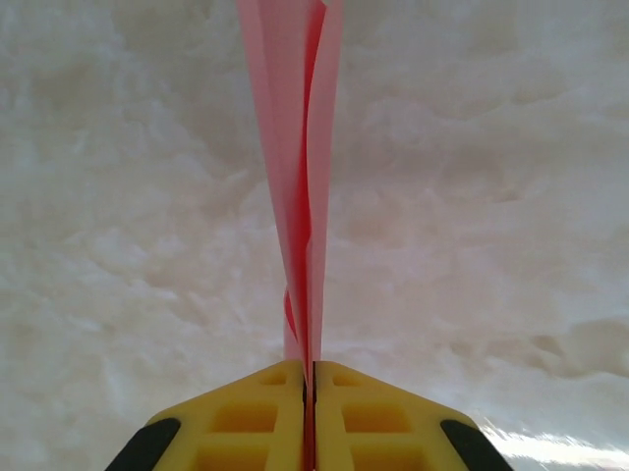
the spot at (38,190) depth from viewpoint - 10.5 inches
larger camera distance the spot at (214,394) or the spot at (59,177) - The spot at (59,177)
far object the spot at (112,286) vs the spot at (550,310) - The spot at (112,286)
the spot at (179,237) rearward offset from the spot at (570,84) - 2.6 inches
